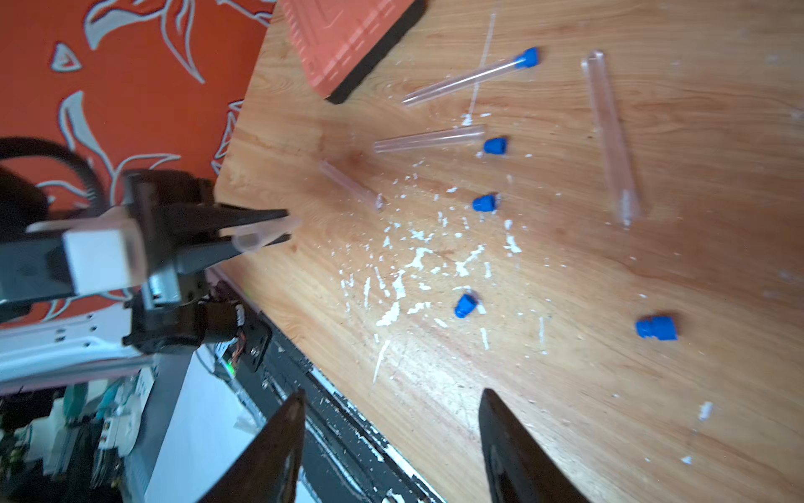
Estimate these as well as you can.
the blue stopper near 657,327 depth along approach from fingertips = 0.094 meters.
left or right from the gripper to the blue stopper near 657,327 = Right.
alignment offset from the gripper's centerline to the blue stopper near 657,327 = Right 0.188 meters, down 0.051 meters.
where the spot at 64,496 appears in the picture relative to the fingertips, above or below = Below.
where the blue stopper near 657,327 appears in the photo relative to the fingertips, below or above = Above.
